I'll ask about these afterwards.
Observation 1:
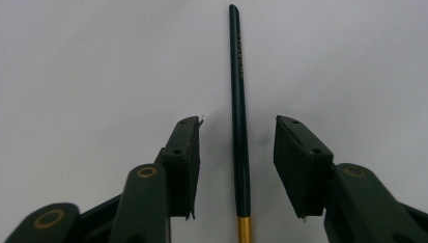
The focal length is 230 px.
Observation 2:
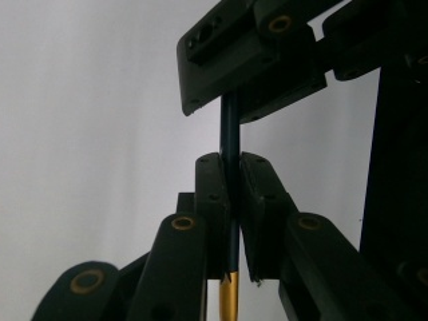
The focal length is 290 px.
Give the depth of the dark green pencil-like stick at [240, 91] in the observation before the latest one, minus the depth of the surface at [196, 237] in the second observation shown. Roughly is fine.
5cm.

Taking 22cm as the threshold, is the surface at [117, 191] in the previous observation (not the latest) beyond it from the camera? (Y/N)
N.

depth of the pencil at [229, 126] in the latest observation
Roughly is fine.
9cm.

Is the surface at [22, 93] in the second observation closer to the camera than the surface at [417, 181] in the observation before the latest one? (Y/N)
N.

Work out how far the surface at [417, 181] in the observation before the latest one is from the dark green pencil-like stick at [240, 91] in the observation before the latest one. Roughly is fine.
10cm.

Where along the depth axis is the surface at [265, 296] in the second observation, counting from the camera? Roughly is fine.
21cm.

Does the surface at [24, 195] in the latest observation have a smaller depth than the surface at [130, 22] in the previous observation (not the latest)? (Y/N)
N.

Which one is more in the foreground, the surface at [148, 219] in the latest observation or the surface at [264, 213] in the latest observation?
The surface at [264, 213] in the latest observation.

